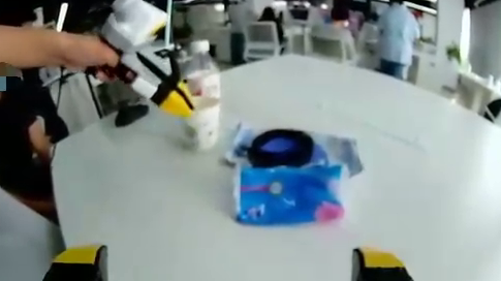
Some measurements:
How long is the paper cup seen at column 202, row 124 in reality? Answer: Approx. 93 millimetres
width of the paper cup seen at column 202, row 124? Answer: Approx. 57 millimetres
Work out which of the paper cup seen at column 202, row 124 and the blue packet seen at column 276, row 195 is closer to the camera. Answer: The blue packet
